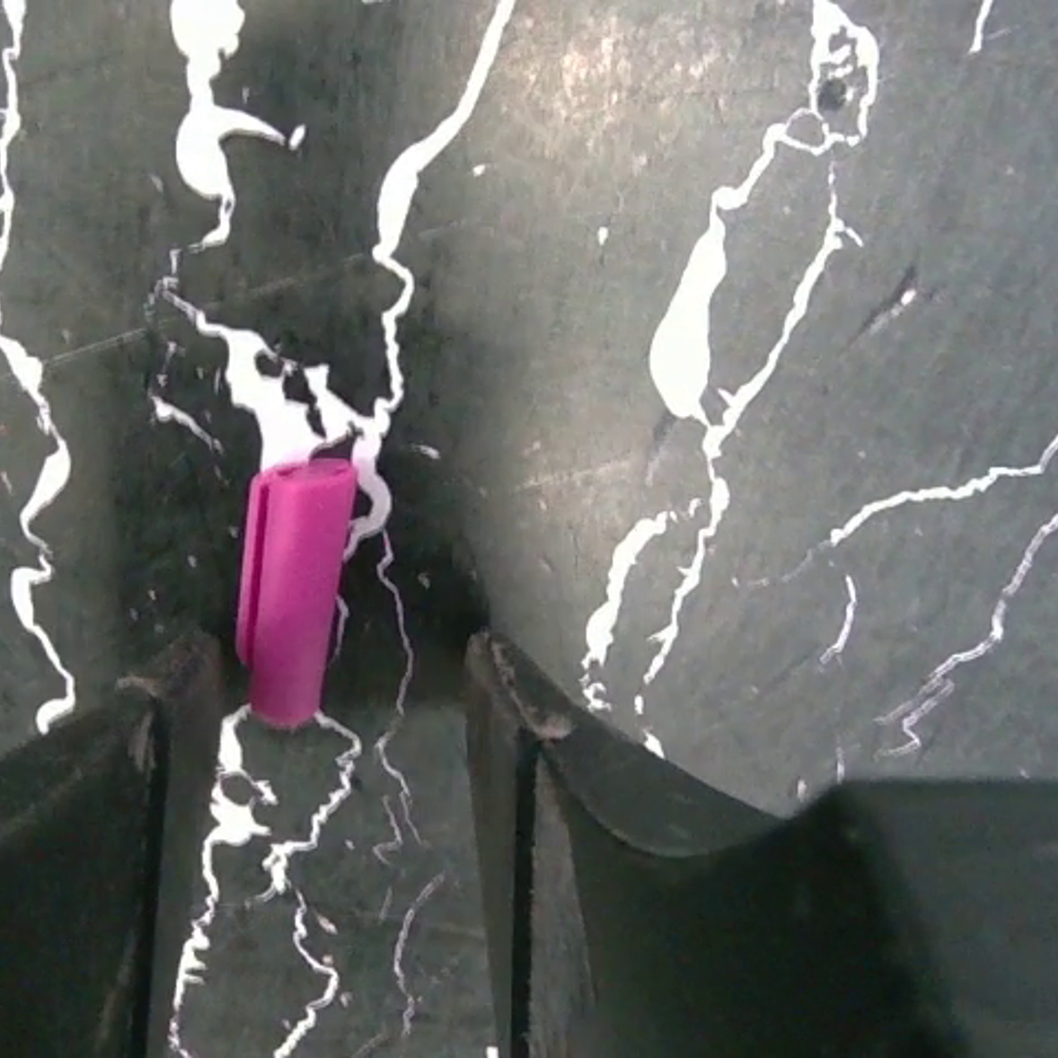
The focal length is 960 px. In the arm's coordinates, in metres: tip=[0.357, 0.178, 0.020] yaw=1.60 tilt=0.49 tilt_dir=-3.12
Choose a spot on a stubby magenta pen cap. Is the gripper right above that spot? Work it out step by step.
Stubby magenta pen cap: pixel (300, 505)
Going straight down, the gripper lands at: (339, 652)
Offset right in the image ≈ -0.004 m
Offset up in the image ≈ 0.027 m
Image right, in the arm's axes = (cos(yaw), sin(yaw)) = (cos(1.60), sin(1.60)) = (-0.029, 1.000)
Image up, in the arm's axes = (-sin(yaw), cos(yaw)) = (-1.000, -0.029)
Move = offset right * image right + offset up * image up = -0.004 * (-0.029, 1.000) + 0.027 * (-1.000, -0.029) = (-0.027, -0.005) m
Goal = tip + move = (0.357, 0.178) + (-0.027, -0.005) = (0.330, 0.173) m
Distance to move = sqrt((-0.027)^2 + (-0.005)^2) = 0.027 m
Lined up (within 0.02 m)? 0.027 >= 0.02, so no
